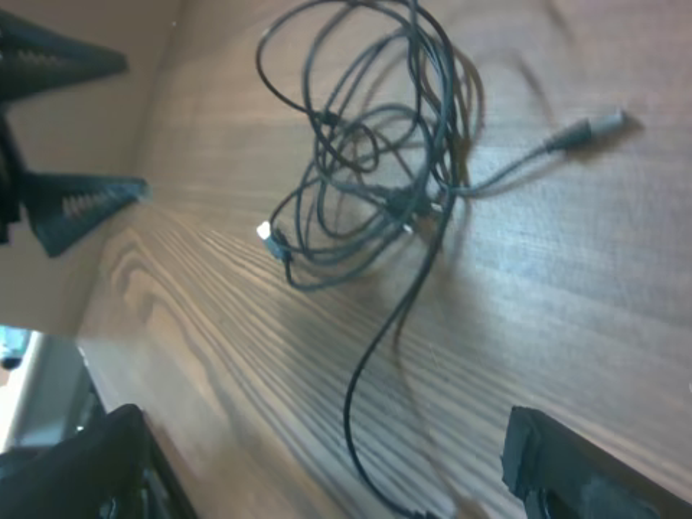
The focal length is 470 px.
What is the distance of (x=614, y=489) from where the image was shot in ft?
0.21

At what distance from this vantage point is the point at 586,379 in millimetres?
197

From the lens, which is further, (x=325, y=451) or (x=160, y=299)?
(x=160, y=299)

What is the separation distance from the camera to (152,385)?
20.84 inches

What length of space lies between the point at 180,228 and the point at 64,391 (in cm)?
190.3

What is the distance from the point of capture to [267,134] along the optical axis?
0.46 metres

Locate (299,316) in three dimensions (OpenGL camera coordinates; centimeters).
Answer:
(-3.6, -4.3, -35.3)

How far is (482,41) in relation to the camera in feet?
0.93

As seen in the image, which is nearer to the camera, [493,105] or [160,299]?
[493,105]

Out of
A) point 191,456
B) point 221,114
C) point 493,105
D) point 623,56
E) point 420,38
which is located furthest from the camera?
point 221,114

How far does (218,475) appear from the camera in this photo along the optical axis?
1.261 feet

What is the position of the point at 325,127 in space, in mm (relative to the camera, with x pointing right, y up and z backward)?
(-18, 109, -385)

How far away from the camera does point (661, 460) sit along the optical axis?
0.17 m

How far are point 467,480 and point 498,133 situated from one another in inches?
7.08

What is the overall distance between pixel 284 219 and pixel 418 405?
205 millimetres

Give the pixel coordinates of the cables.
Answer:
(366, 159)

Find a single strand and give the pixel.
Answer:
(356, 378)

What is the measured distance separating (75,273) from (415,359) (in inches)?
29.76

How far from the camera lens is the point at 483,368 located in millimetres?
232
